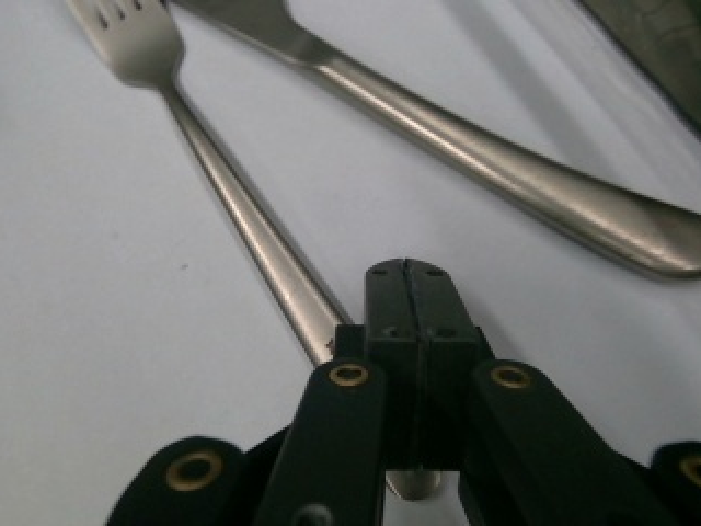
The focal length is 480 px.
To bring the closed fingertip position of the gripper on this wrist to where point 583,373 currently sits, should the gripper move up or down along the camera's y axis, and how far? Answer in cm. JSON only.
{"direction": "down", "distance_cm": 1.8}

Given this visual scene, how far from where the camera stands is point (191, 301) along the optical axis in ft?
0.393

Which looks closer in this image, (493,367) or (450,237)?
(493,367)

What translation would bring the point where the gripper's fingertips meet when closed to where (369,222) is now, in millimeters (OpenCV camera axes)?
(-5, -17, 9)

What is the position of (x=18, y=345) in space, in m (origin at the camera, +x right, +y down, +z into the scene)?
(-0.085, 0.021, 0.121)

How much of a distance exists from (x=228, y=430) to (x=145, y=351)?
0.095 ft

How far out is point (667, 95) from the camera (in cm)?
12.0

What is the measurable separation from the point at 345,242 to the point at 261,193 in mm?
27

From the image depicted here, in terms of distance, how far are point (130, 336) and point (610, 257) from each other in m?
0.117

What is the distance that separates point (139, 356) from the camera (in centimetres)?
11.7

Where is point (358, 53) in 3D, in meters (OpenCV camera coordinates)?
(0.002, -0.061, 0.137)

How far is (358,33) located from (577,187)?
77mm

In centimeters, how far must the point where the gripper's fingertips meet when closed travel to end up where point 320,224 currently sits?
2.6

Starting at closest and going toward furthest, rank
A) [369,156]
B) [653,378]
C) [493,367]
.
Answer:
[493,367], [653,378], [369,156]

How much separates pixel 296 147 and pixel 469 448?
0.297ft

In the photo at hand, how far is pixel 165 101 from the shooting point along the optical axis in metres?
0.140

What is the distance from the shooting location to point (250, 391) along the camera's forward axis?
0.111 m

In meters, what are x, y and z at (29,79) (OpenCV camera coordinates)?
(-0.100, -0.057, 0.149)

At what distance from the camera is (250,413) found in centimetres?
10.9

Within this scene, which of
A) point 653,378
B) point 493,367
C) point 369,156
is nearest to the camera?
point 493,367

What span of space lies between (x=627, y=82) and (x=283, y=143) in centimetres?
9.3

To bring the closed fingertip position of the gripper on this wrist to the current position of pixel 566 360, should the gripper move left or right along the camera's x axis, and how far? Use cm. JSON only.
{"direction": "right", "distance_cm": 3.8}

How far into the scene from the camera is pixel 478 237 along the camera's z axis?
116mm

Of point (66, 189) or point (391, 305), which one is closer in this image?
point (391, 305)

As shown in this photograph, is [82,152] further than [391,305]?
Yes

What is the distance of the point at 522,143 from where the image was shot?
0.403 ft

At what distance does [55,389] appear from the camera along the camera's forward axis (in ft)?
0.382
